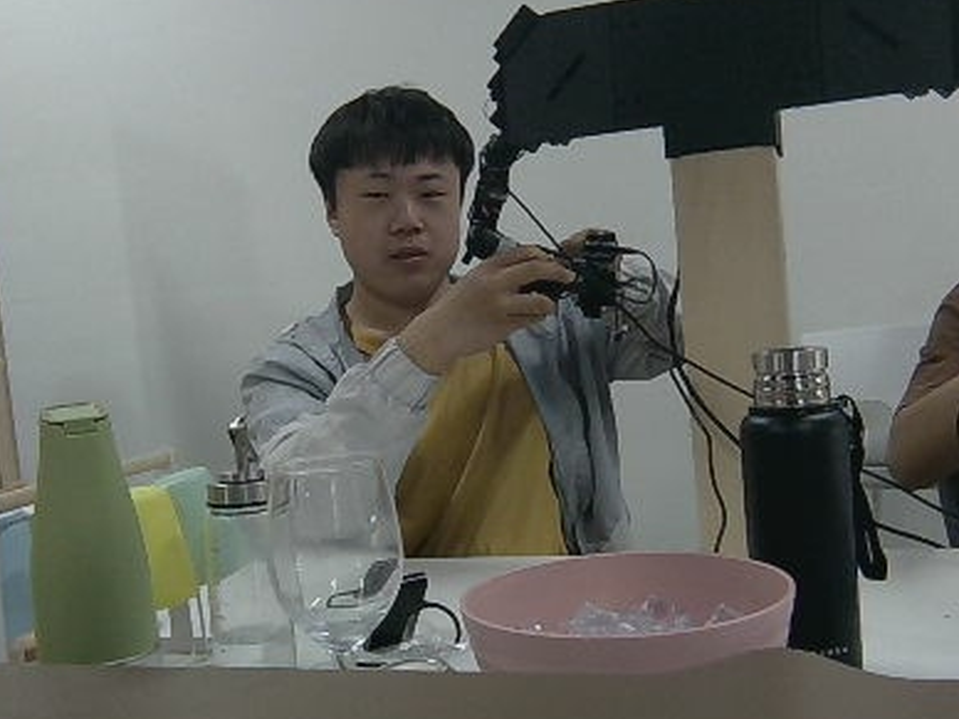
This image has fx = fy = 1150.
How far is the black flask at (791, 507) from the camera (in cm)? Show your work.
True span ≈ 6.7 cm
Edge pixels: (745, 510), (851, 505)
Span in pixels = sqrt((851 - 745)^2 + (510 - 505)^2) = 106 px
Distance from the camera = focal length * true span / span in pixels = 1150 * 6.7 / 106 = 72.7 cm
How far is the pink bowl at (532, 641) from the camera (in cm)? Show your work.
True span ≈ 18.9 cm
Edge pixels: (463, 613), (789, 613)
Span in pixels = 789 - 463 = 326 px
Distance from the camera = focal length * true span / span in pixels = 1150 * 18.9 / 326 = 66.7 cm
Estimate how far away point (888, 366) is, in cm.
204.1
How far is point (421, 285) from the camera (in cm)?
138.7
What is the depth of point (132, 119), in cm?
269.7
